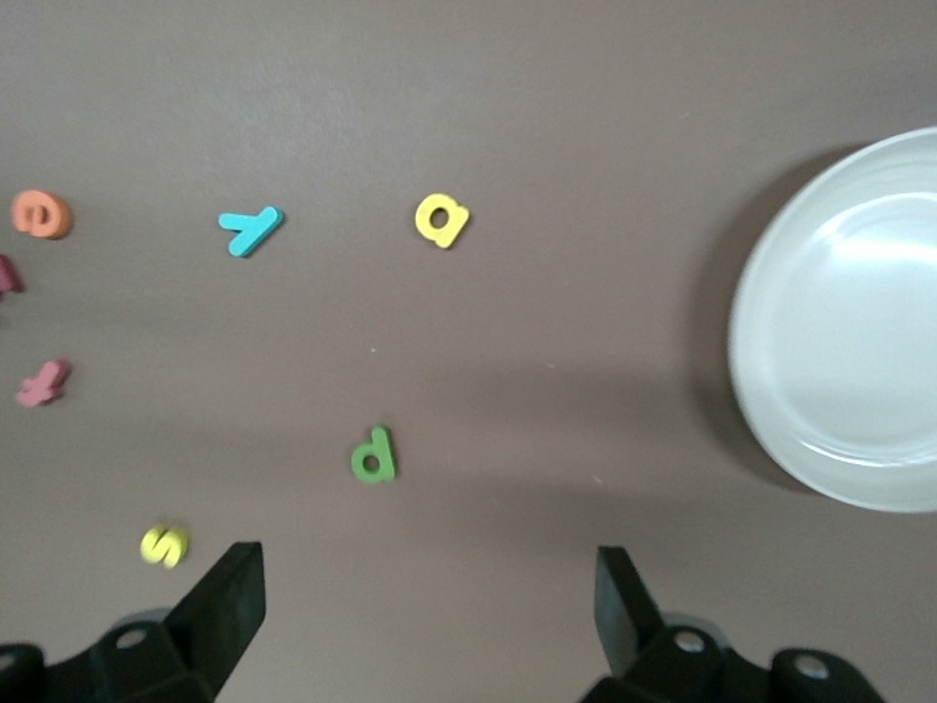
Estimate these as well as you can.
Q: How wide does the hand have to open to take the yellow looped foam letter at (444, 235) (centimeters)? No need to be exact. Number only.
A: 3
